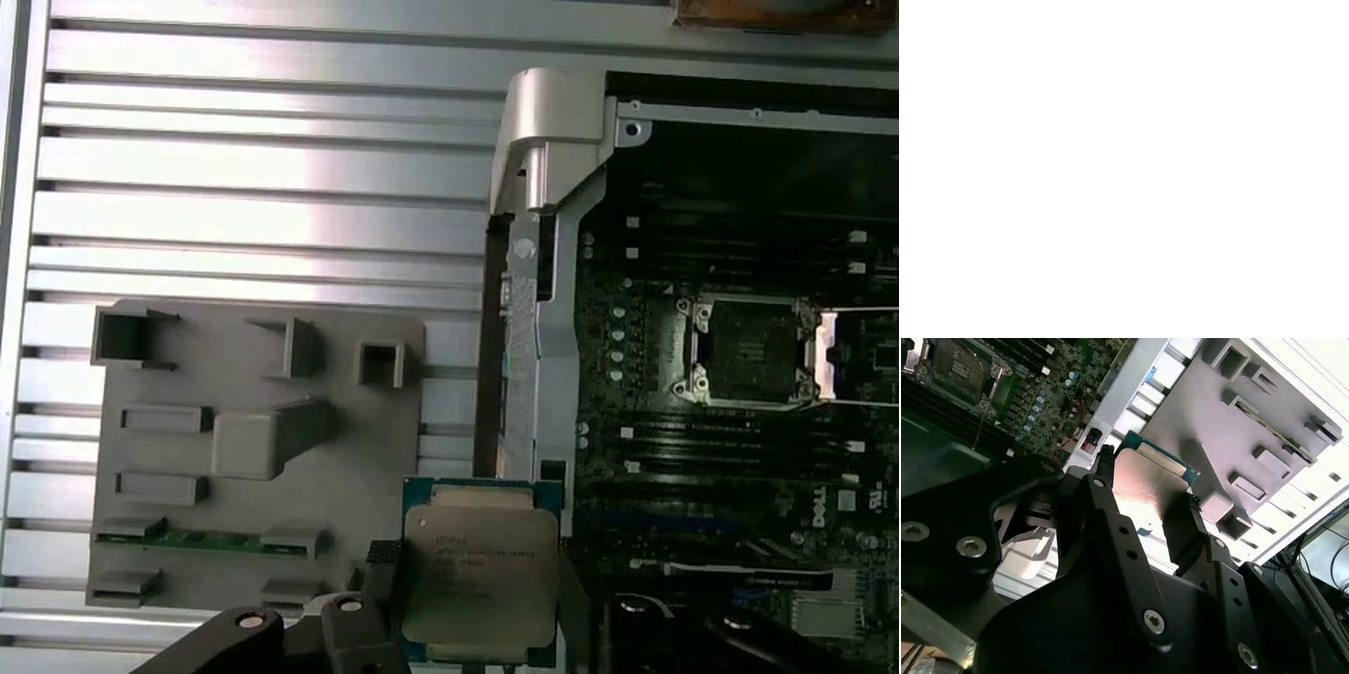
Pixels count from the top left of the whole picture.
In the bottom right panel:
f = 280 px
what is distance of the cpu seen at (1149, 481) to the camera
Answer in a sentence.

The cpu seen at (1149, 481) has a depth from the camera of 14.5 cm.

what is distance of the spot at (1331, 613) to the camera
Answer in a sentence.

The spot at (1331, 613) has a depth from the camera of 115.5 cm.

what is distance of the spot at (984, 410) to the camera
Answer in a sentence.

The spot at (984, 410) has a depth from the camera of 33.7 cm.

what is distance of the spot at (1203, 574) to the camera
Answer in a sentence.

The spot at (1203, 574) has a depth from the camera of 10.2 cm.

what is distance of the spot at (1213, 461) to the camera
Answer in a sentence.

The spot at (1213, 461) has a depth from the camera of 38.5 cm.

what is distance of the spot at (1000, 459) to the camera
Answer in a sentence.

The spot at (1000, 459) has a depth from the camera of 37.0 cm.

